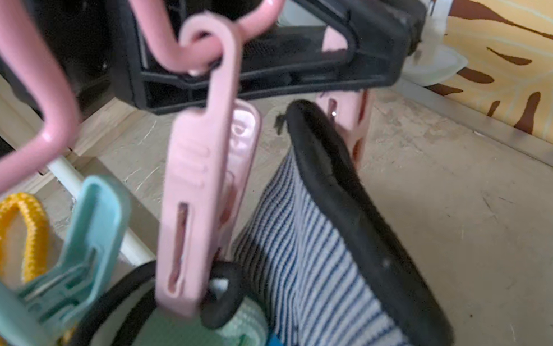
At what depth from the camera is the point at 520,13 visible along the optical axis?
25.9 centimetres

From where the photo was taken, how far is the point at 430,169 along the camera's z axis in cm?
29.5

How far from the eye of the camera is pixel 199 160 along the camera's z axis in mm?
88

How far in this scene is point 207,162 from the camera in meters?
0.09

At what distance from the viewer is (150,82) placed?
0.11 metres

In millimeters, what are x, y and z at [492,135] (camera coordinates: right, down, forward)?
(189, -31, 314)

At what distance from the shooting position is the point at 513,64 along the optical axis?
28.9cm

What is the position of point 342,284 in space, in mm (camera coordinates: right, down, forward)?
(12, 18, 65)

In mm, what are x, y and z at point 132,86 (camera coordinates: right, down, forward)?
(-43, -25, 118)

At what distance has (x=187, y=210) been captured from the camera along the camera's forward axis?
3.67 inches

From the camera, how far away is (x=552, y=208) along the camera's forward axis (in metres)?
0.26

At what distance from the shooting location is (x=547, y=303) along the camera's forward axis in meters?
0.23
